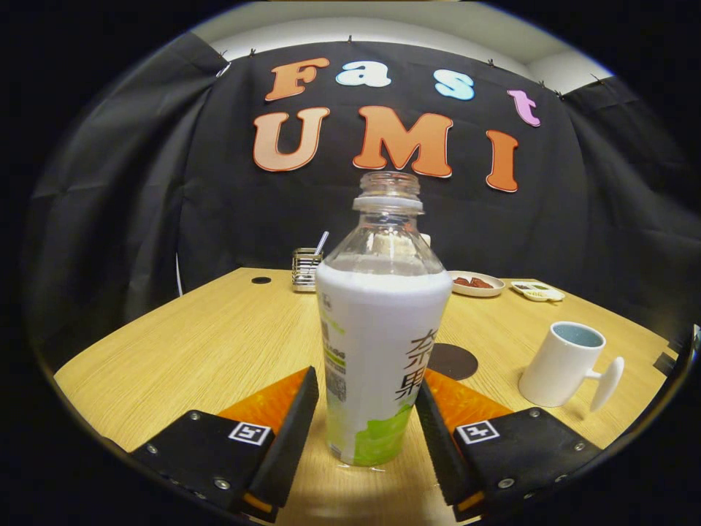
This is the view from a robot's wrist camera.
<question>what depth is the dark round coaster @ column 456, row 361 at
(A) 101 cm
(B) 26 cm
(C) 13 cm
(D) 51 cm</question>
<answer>B</answer>
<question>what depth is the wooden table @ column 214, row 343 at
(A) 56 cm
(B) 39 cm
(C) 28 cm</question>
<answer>C</answer>
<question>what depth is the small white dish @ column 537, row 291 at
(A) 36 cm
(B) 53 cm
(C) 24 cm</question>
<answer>B</answer>
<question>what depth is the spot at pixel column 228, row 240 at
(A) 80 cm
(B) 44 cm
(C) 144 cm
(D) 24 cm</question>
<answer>A</answer>
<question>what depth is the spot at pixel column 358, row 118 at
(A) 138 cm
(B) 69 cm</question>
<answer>B</answer>
